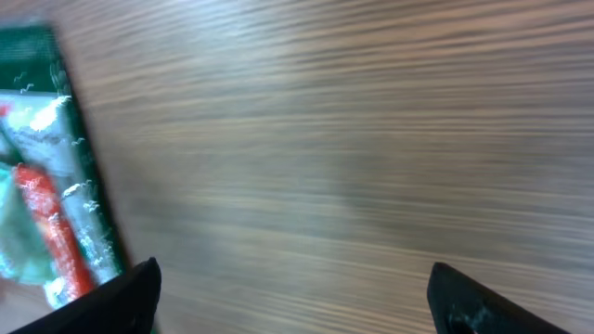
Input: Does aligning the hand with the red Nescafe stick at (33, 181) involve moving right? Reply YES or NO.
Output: NO.
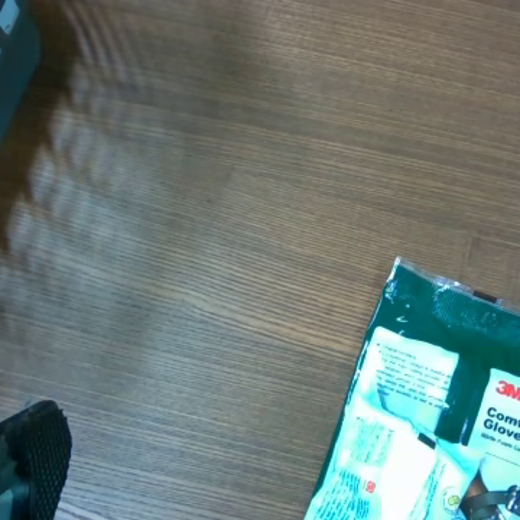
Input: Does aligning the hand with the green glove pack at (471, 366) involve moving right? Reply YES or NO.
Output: YES.
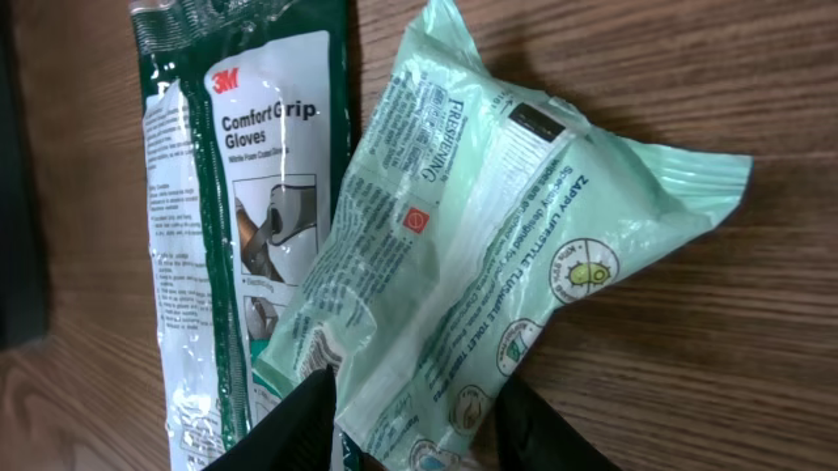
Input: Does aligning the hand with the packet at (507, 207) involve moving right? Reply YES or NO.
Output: YES.
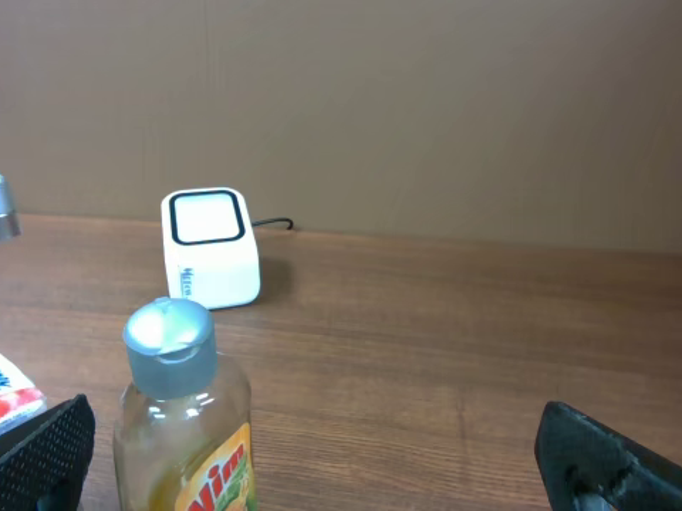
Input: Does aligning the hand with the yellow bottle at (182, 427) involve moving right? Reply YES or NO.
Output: NO.
